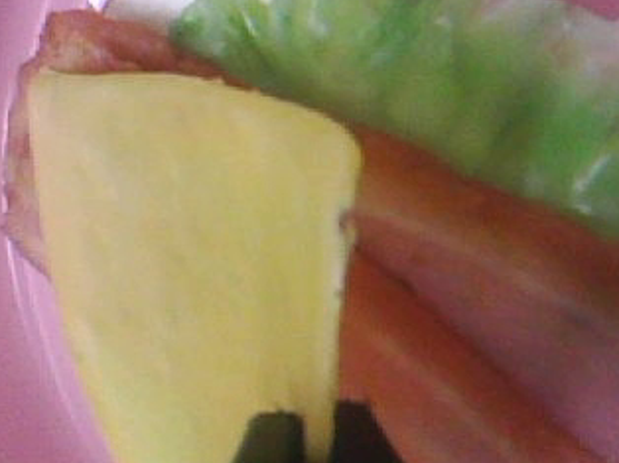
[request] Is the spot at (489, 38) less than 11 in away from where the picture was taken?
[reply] Yes.
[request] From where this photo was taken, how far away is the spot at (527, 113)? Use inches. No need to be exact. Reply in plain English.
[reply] Roughly 5 in.
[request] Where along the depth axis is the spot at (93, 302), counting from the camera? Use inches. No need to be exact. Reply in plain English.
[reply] I'd estimate 6 in.
